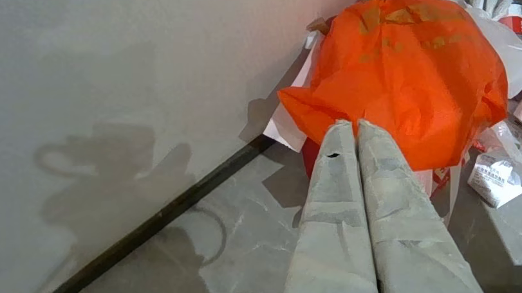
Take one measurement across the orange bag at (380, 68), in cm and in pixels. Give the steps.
Real size ≈ 19.4 cm
Opposite edges: (333, 22), (464, 150)
Apparent size = √((464 - 333)² + (150 - 22)²) = 183 px
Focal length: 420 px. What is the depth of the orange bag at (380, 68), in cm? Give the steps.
Depth = focal length × real size / apparent size = 420 × 19.4 / 183 = 44.5 cm
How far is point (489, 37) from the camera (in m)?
0.583
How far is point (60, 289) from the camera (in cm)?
63.4
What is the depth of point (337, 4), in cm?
48.7
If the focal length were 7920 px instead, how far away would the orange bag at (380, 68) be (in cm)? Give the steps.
Depth = focal length × real size / apparent size = 7920 × 19.4 / 183 = 839.6 cm
